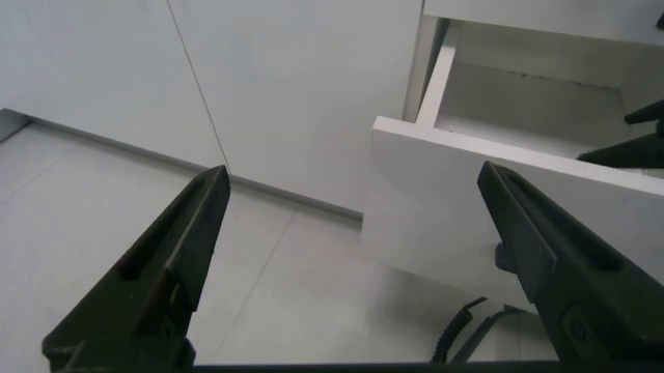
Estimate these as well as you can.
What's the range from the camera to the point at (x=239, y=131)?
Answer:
65.5 centimeters
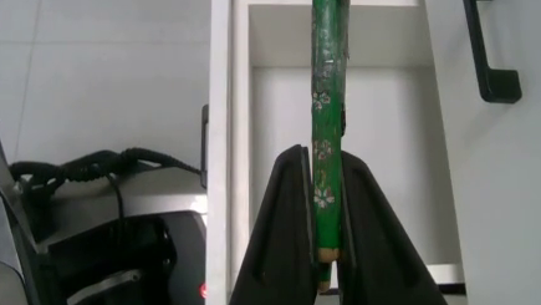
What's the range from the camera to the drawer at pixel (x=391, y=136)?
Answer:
53.9 centimeters
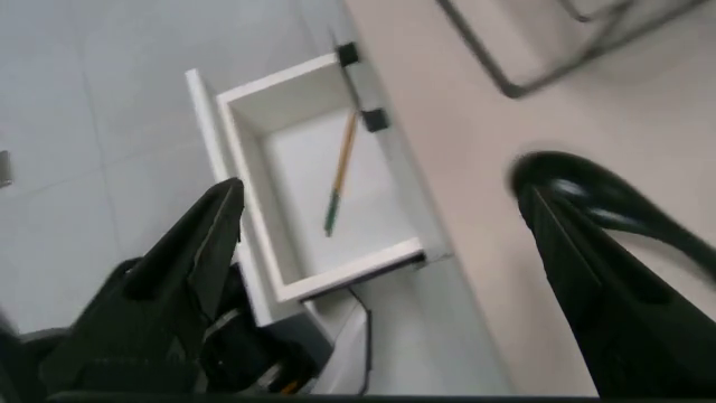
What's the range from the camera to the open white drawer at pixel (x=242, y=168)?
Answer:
54.3 centimeters
